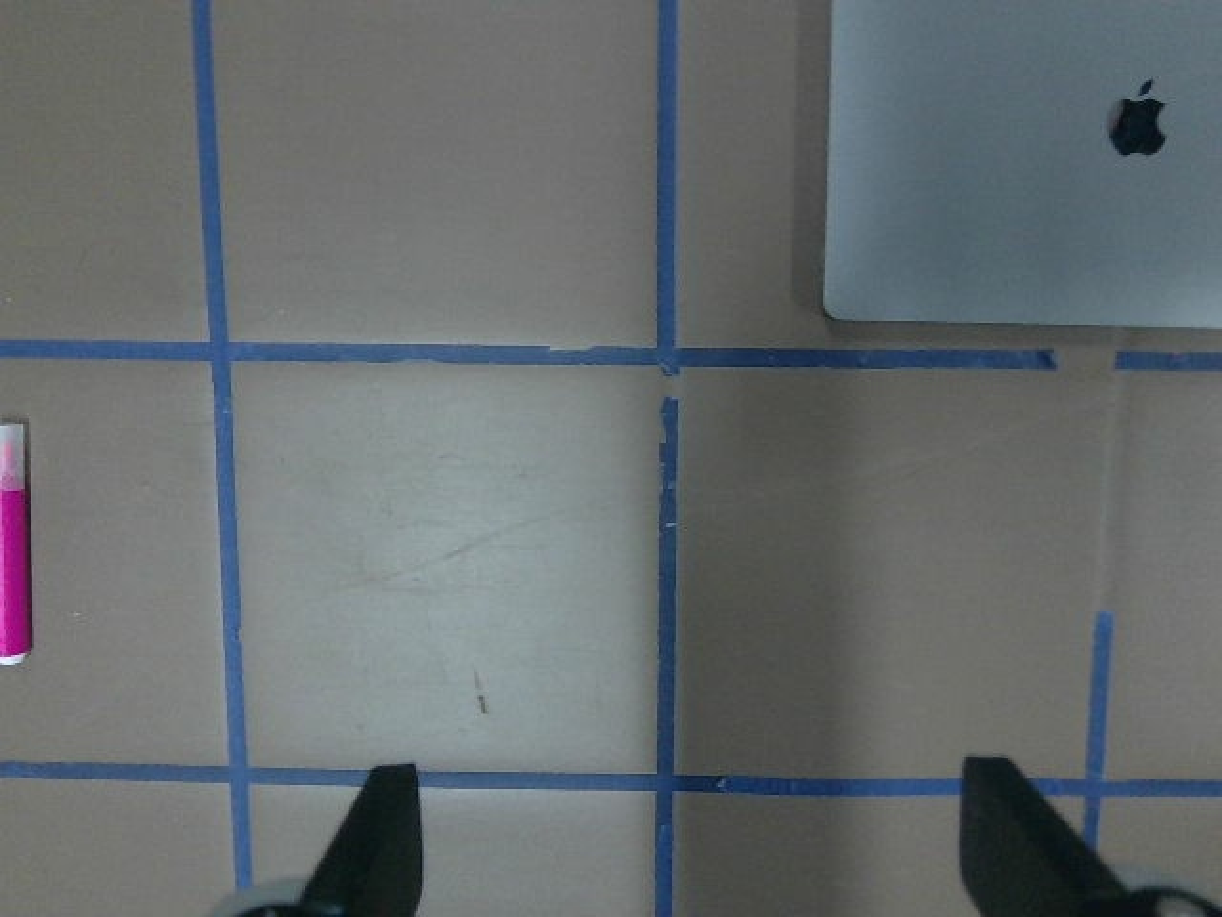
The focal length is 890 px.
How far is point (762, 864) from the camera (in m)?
0.510
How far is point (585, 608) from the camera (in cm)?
49.4
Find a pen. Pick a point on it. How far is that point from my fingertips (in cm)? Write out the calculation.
Where the fingertips would meet: at (684, 779), depth ~ 16.0 cm
Pen: at (14, 507), depth ~ 48.5 cm
Ahead = object depth - fingertip depth = 48.5 - 16.0 = 32.5 cm
Right of the fingertips ~ -34.3 cm
Down from the fingertips ~ -3.3 cm
Total distance = sqrt(ahead**2 + right**2 + down**2) = sqrt(32.5**2 + (-34.3)**2 + (-3.3)**2) = 47.4 cm
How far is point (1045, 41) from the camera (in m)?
0.449
